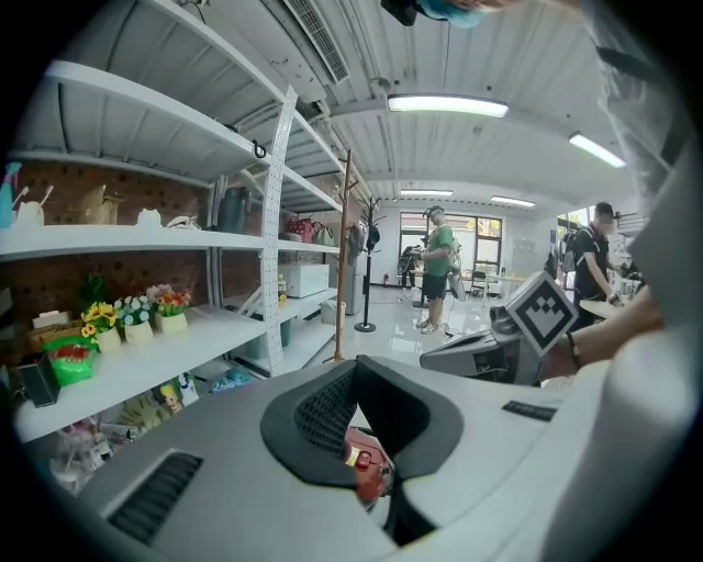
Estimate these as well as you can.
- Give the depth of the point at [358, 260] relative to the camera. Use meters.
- 2.565 meters
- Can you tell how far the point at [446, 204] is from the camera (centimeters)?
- 465.2 centimeters
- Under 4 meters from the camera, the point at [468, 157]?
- yes
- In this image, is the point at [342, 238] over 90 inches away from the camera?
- no
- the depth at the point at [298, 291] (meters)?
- 1.203 meters
